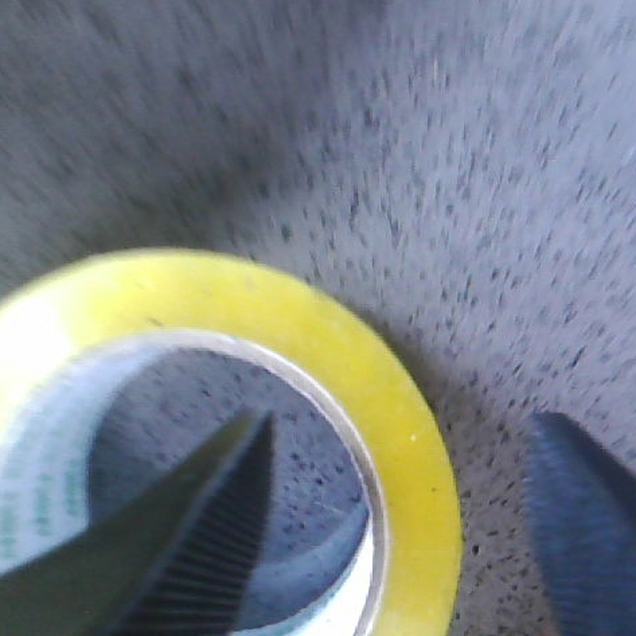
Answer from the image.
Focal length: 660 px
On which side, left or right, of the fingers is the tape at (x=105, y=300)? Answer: left
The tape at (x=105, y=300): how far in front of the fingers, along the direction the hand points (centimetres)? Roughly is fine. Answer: approx. 2 centimetres
